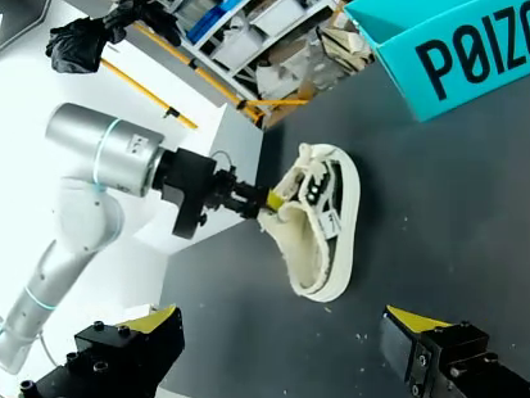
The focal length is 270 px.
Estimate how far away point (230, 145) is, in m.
0.611
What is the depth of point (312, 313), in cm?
36.7
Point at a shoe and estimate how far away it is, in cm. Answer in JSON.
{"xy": [321, 226], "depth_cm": 33.6}
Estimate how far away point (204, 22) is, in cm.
180.4
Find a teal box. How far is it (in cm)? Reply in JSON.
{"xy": [460, 27], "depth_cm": 23.4}
